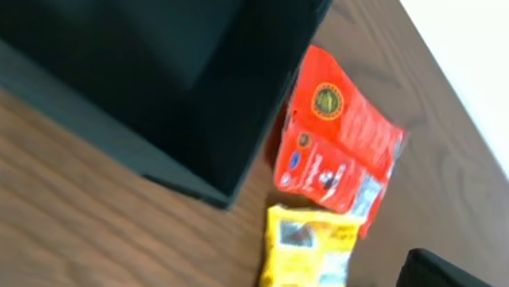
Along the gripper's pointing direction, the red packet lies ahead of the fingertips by 23 cm.
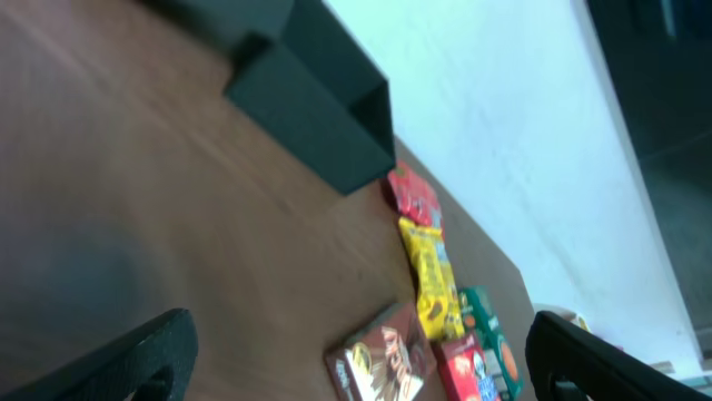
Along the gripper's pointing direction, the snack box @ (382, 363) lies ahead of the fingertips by 15 cm.
